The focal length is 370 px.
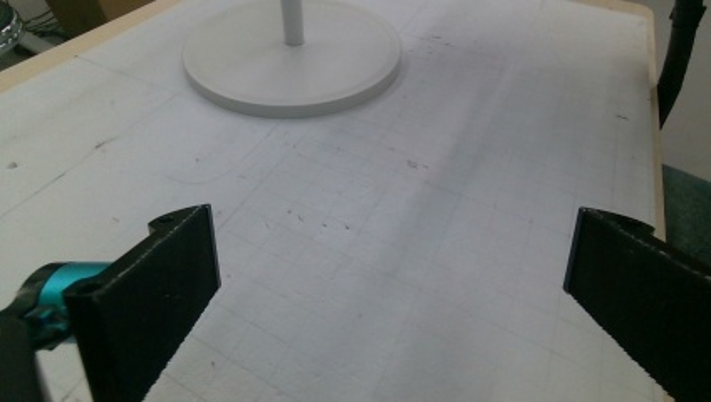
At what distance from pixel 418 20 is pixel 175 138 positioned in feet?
0.996

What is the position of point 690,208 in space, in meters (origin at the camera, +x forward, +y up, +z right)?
(0.275, -0.006, 0.254)

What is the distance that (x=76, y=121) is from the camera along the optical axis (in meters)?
0.289

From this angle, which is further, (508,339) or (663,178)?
(663,178)

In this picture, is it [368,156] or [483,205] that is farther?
[368,156]

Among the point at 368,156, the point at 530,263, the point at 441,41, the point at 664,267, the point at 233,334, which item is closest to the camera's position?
the point at 664,267

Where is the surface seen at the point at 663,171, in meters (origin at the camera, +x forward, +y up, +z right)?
(0.304, 0.025, 0.259)

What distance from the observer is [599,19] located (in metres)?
0.446

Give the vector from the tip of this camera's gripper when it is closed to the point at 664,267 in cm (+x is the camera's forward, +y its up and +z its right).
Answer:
(-5.4, -0.4, 4.2)

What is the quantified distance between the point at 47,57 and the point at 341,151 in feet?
1.015

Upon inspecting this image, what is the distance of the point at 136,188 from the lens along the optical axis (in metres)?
0.247

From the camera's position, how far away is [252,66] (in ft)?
1.079

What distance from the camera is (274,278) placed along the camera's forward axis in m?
0.207

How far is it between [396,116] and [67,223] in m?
0.245

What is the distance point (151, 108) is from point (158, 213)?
0.119 m

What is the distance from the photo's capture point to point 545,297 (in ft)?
0.675

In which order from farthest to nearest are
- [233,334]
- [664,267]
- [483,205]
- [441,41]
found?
[441,41], [483,205], [233,334], [664,267]

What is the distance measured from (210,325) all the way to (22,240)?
13.5cm

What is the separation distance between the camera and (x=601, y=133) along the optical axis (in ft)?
0.992

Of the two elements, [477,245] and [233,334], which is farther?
[477,245]

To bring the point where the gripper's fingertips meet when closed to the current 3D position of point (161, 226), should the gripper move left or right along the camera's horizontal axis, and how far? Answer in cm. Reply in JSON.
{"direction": "left", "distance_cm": 5.3}

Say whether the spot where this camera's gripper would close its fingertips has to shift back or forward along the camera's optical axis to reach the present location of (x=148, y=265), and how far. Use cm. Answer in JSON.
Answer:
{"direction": "back", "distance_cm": 4.4}

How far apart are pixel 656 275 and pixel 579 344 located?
15.6 cm

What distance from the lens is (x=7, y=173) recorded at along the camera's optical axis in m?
0.252

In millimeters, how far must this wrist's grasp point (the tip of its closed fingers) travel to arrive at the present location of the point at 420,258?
112

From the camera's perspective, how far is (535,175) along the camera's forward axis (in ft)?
0.879

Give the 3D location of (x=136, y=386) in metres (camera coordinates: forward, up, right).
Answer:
(0.065, -0.033, -0.040)
